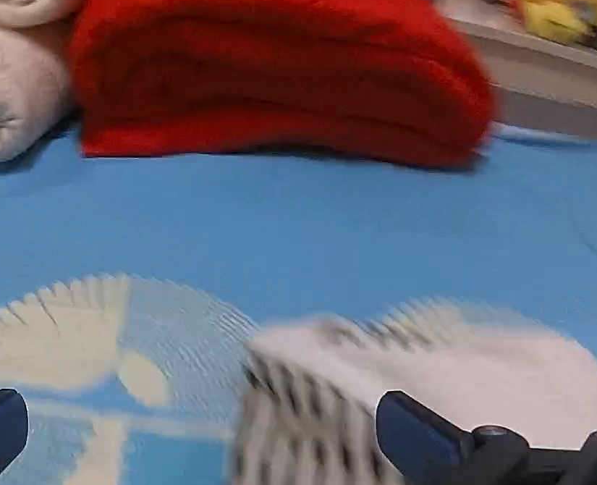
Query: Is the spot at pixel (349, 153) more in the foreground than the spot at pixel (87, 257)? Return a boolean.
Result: False
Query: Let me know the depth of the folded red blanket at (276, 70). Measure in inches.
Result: 27.1
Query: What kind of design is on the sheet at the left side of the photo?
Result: It has large, pale cream rounded shapes that look like flowers or leaves, with fine lines in them.
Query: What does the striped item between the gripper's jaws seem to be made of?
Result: Soft fabric
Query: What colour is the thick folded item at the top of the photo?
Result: Bright red
